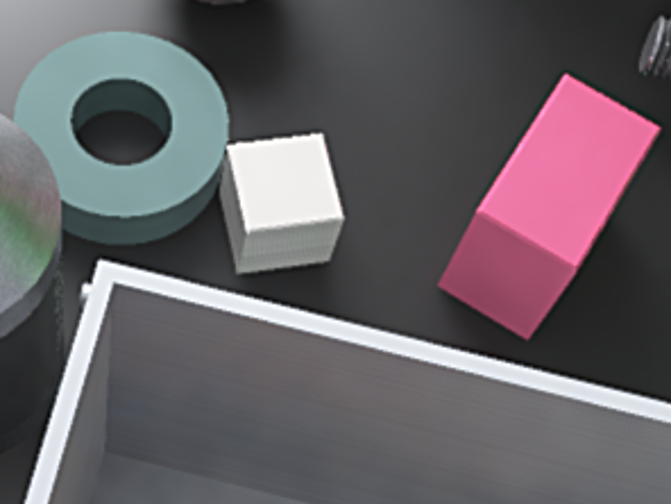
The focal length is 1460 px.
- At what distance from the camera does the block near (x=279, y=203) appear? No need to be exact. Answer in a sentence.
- The block near (x=279, y=203) sits 17 in from the camera.
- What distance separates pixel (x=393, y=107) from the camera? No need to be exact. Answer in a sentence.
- The estimated depth of pixel (x=393, y=107) from the camera is 20 in.
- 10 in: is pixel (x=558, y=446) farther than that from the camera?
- Yes
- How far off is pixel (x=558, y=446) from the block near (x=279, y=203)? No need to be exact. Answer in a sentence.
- Going straight from the block near (x=279, y=203) to pixel (x=558, y=446) covers 5 in.
